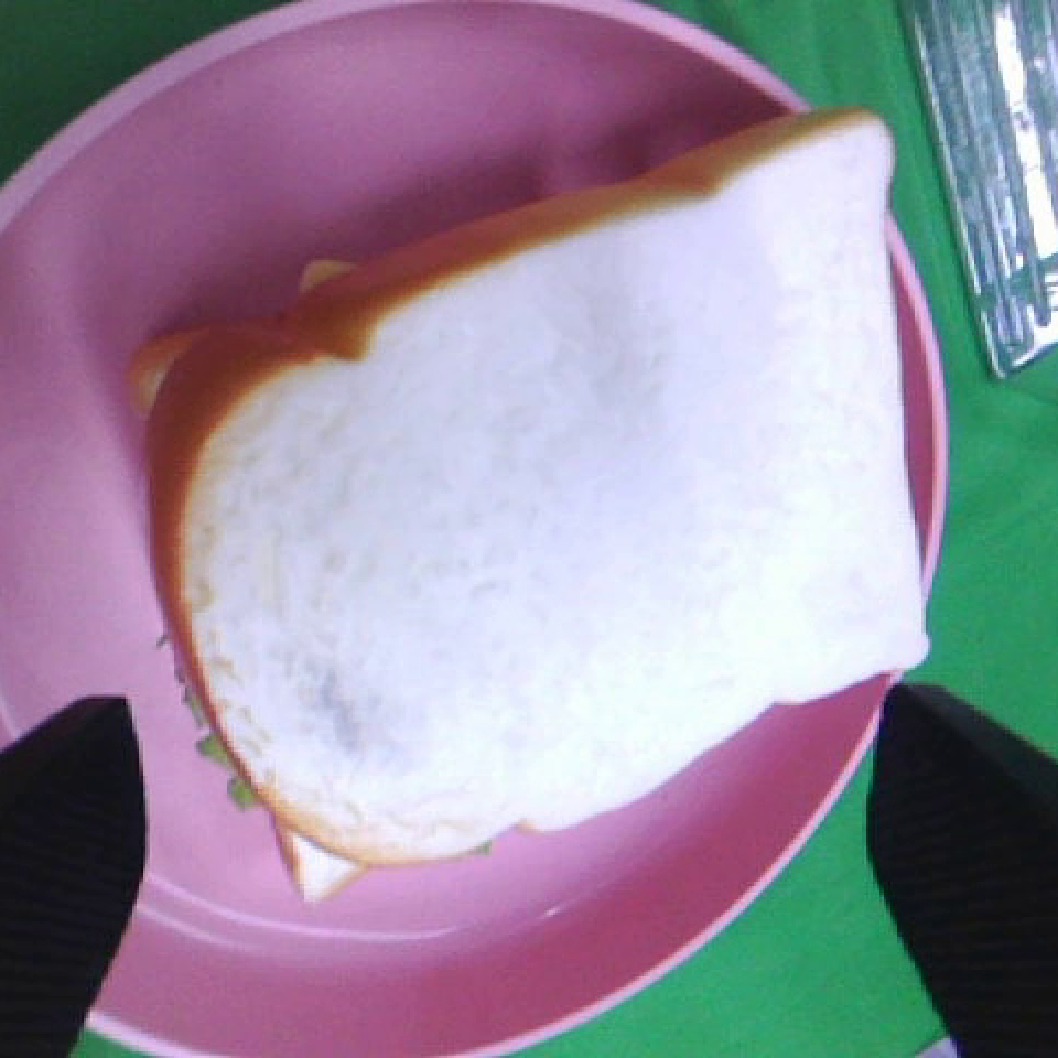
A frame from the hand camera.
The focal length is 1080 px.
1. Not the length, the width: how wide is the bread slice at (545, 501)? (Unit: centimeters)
12.4
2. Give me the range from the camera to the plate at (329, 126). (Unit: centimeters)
18.2
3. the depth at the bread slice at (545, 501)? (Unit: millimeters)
166
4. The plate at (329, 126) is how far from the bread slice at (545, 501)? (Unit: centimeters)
7.4
